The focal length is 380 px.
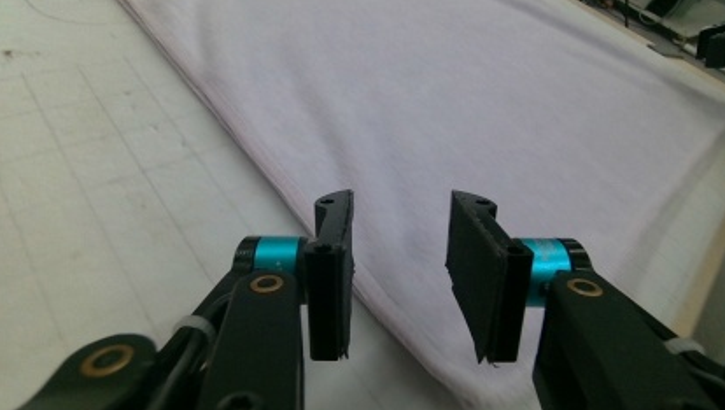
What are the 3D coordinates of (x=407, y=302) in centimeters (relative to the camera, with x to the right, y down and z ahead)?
(1.6, 3.4, 13.4)

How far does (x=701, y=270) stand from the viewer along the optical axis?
18.4cm

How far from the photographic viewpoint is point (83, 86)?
0.532 feet

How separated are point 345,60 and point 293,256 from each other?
0.579ft

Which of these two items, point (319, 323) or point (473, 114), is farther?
point (473, 114)

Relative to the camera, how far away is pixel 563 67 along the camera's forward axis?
0.983ft

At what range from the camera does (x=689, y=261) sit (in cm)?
18.5

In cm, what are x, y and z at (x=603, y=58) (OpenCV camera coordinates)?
(21.5, -13.1, 33.5)

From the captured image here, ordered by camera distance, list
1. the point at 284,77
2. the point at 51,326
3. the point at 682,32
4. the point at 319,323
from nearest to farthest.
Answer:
1. the point at 319,323
2. the point at 51,326
3. the point at 284,77
4. the point at 682,32

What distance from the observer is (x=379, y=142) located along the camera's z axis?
0.186 metres

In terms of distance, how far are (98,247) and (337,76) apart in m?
0.145

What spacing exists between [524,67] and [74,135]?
279 millimetres

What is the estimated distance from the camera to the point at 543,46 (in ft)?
1.044

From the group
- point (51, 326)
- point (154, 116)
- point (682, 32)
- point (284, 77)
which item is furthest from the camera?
point (682, 32)

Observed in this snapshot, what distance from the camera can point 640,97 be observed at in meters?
0.301

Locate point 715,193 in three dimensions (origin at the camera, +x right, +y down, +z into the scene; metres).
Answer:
(0.219, -0.007, 0.233)

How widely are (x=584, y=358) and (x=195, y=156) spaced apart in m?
0.146

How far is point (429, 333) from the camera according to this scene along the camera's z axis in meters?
0.129

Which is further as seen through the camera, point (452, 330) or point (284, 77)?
point (284, 77)

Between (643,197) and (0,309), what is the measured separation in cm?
27.9

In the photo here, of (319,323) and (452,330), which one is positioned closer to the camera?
(319,323)

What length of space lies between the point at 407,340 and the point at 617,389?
0.082 metres

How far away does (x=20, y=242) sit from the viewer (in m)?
0.115
